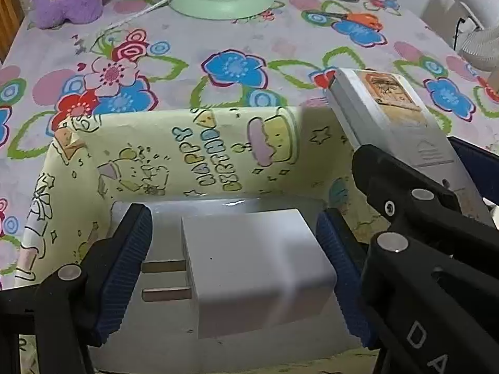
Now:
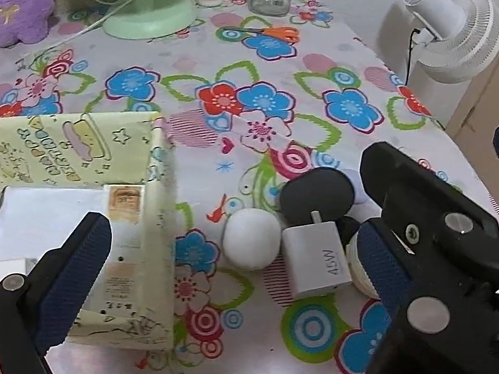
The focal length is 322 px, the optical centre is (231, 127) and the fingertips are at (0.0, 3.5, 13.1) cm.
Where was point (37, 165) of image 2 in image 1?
[185, 174]
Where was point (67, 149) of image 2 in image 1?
[242, 152]
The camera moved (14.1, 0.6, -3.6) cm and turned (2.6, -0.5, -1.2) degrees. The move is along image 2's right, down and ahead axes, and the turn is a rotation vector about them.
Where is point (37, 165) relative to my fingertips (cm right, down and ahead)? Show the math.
Match in image 1: (185, 174)
Lens distortion: too large to triangulate
Estimated depth ≈ 24.6 cm
Right of the camera ≈ -17.2 cm
Down from the camera ≈ 3.4 cm
Offset = (right, down, depth) - fingertips = (-17.2, 3.4, 24.6) - (0.0, 3.5, 13.1) = (-17.2, -0.1, 11.5) cm
Between the fingers? no
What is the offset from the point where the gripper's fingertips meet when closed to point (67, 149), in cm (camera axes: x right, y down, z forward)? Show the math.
Match in image 1: (242, 152)
Lens distortion: too large to triangulate
Estimated depth ≈ 23.9 cm
Right of the camera ≈ -13.4 cm
Down from the camera ≈ 1.8 cm
Offset = (right, down, depth) - fingertips = (-13.4, 1.8, 23.9) - (0.0, 3.5, 13.1) = (-13.4, -1.7, 10.8) cm
Between the fingers? no
